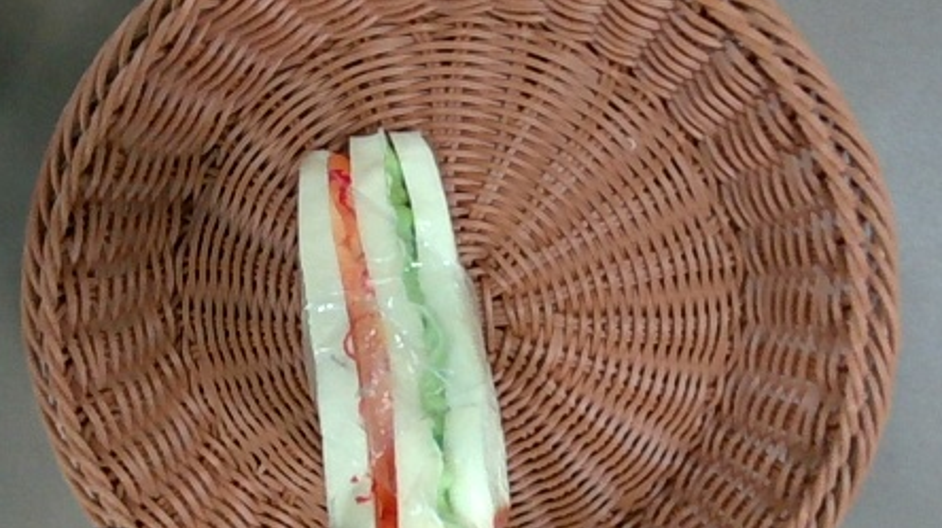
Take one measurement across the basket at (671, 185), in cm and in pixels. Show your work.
Physical size ≈ 29.1 cm
Edge pixels: (84, 505), (832, 83)
Apparent size = √((832 − 84)² + (505 − 83)²) = 859 px
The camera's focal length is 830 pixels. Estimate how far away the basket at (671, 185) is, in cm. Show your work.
Depth = focal length × physical size / apparent size = 830 × 29.1 / 859 = 28.1 cm
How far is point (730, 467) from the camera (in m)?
0.30
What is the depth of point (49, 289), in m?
0.28
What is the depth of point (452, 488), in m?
0.22
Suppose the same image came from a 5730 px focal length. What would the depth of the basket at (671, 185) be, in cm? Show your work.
Depth = focal length × physical size / apparent size = 5730 × 29.1 / 859 = 194.1 cm
